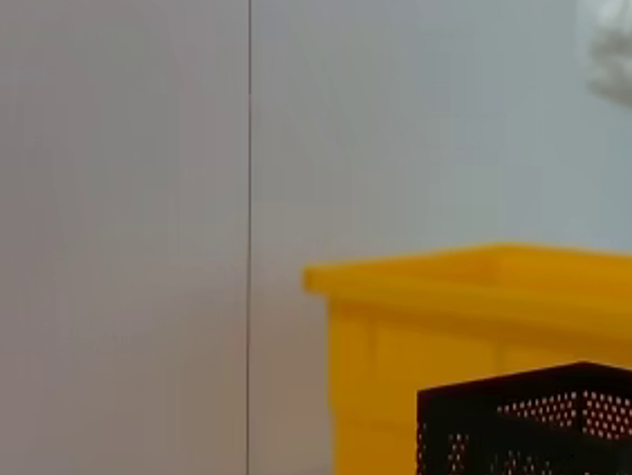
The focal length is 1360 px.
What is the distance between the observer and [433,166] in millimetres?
701

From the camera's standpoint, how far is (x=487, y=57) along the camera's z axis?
72.3 centimetres

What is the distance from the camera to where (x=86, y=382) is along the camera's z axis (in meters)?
0.56

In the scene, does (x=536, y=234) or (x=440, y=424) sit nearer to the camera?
(x=440, y=424)

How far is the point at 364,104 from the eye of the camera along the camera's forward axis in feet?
2.16

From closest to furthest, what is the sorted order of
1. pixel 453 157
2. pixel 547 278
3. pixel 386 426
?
pixel 386 426 < pixel 547 278 < pixel 453 157

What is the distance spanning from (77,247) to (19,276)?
28 mm

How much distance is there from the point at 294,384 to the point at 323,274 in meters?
0.13

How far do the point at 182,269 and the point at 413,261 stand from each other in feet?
0.32

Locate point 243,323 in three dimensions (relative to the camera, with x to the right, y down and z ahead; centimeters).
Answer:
(-3.3, 3.9, 61.4)

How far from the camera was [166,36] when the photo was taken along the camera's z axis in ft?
1.87

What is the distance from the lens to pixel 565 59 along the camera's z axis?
776mm

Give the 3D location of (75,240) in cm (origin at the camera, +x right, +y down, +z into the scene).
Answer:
(-9.4, 0.1, 54.5)

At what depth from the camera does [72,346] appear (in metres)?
0.55

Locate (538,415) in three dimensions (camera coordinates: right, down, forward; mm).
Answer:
(65, 52, 394)

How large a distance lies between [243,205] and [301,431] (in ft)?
0.38

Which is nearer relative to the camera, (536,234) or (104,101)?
(104,101)

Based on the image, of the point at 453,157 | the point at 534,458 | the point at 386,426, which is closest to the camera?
the point at 534,458

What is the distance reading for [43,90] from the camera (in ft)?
1.74

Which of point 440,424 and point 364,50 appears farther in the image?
point 364,50

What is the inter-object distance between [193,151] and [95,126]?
52mm

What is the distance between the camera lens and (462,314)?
1.611ft

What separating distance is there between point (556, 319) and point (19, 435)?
215mm
